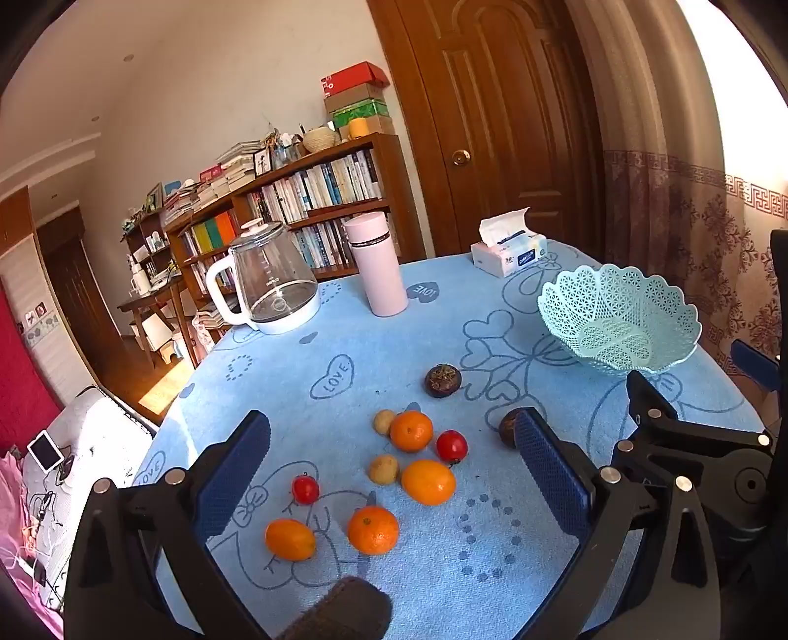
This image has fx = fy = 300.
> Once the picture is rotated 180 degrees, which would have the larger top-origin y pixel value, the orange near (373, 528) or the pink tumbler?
the pink tumbler
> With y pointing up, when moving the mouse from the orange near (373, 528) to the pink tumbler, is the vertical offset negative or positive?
positive
